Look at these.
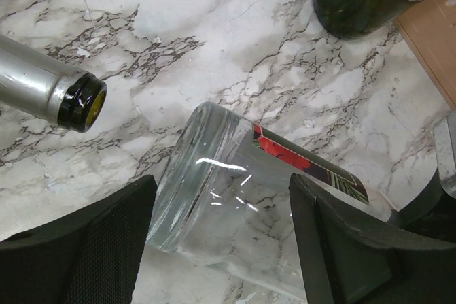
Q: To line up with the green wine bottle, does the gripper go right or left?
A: right
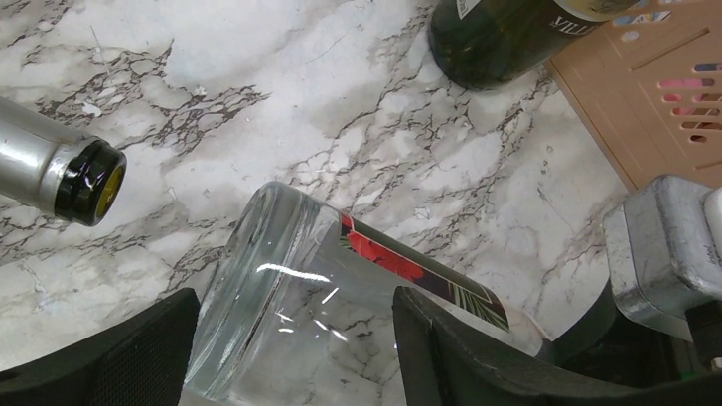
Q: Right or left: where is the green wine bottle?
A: right
